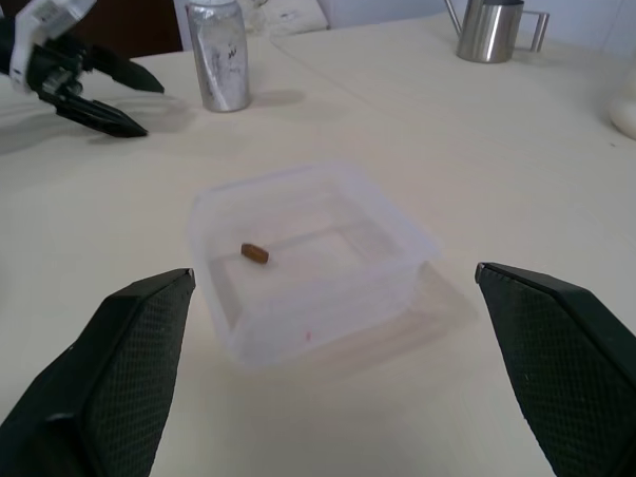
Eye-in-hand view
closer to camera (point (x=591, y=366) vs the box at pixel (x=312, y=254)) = point (x=591, y=366)
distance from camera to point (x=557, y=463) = 7.3 cm
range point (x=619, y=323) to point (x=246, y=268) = 21.1 cm
